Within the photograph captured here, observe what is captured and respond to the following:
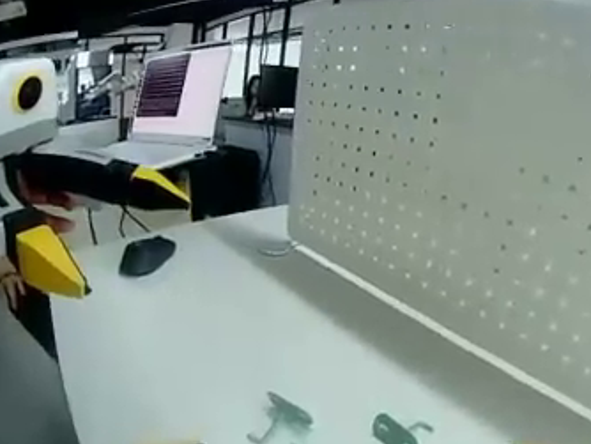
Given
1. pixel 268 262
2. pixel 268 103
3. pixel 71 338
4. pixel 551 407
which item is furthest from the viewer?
pixel 268 103

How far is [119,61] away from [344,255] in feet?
18.989

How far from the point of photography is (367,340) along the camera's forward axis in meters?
0.379

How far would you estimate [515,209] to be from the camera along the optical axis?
30.0 centimetres

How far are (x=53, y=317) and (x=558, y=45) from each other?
60.4 cm

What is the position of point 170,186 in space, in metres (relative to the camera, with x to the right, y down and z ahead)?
(-0.081, -0.024, 0.235)

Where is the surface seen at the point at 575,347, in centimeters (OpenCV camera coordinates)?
(25.5, 10.9, 25.8)

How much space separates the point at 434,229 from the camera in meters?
0.379

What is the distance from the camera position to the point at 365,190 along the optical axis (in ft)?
1.490

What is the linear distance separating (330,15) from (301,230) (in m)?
0.322

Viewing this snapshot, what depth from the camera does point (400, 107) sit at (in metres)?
0.389

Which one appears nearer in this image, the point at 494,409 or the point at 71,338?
the point at 494,409

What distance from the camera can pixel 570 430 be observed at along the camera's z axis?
23.3 centimetres

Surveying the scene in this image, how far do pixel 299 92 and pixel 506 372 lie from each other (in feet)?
1.497

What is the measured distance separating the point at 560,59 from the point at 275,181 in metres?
2.512

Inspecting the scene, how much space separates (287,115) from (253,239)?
2416 millimetres

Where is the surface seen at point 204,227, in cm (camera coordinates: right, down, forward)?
(-16.7, 0.7, 67.5)

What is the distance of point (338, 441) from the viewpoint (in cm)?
25.3

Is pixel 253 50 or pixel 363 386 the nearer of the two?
pixel 363 386

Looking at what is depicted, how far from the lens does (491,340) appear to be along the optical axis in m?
0.337

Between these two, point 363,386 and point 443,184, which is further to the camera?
point 443,184

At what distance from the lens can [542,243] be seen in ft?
0.921

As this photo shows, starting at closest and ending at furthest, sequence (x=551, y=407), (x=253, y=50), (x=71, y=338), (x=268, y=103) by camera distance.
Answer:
1. (x=551, y=407)
2. (x=71, y=338)
3. (x=268, y=103)
4. (x=253, y=50)
